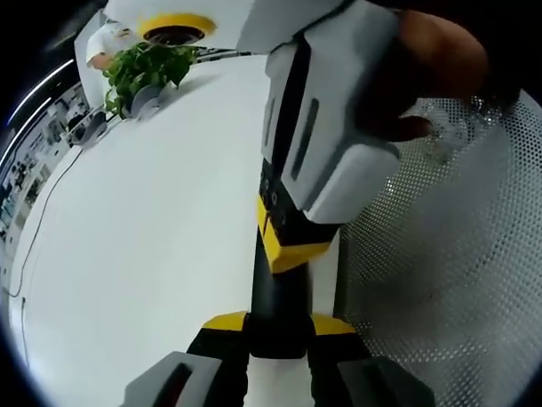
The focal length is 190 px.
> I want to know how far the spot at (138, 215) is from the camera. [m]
0.177
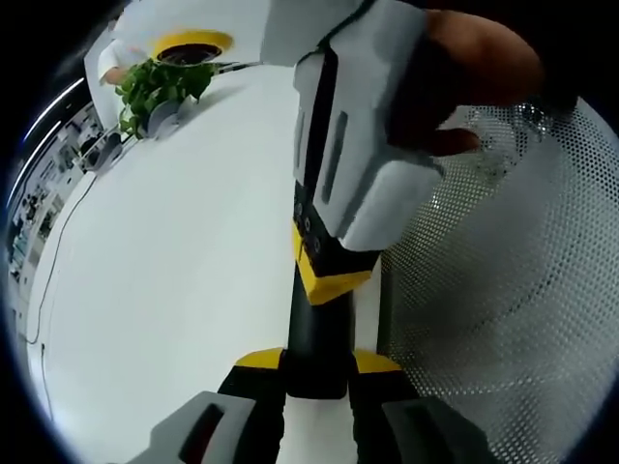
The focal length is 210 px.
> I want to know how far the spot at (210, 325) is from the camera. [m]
0.127
